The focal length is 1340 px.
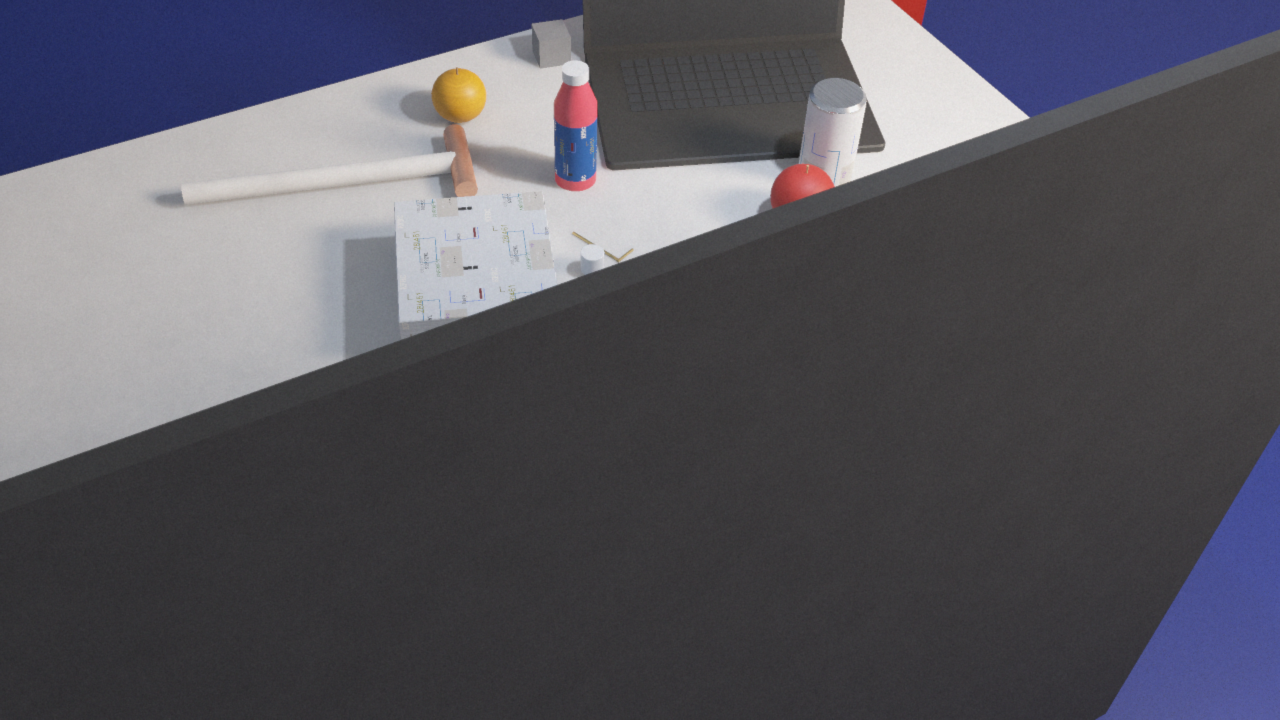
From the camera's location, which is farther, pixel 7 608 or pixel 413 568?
pixel 413 568

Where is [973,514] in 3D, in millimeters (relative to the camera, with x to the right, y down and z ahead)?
(318, 147, 1274)

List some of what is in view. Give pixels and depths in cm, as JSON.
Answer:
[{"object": "box", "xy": [468, 256], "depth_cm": 142.7}, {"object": "block", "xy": [551, 43], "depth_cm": 173.8}]

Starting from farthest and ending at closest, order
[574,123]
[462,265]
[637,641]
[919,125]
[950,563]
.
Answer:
[919,125]
[574,123]
[462,265]
[950,563]
[637,641]

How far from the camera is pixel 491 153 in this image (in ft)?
5.378

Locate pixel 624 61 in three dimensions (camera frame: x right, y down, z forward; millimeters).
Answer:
(-20, -392, 1756)

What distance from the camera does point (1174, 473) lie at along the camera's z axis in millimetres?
1475

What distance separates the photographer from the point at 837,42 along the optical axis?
1.803 m

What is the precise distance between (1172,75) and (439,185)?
35.17 inches

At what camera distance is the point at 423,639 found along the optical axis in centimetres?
94.0

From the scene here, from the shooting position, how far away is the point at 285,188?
1562 millimetres

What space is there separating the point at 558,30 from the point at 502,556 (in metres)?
1.005

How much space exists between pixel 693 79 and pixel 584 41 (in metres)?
0.155

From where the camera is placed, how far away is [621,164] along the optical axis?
5.306 feet

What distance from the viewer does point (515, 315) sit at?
76.9 centimetres

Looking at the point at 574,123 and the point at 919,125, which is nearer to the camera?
the point at 574,123

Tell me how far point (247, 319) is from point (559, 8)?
2056 mm

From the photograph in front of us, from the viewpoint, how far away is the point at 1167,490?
150.2 cm
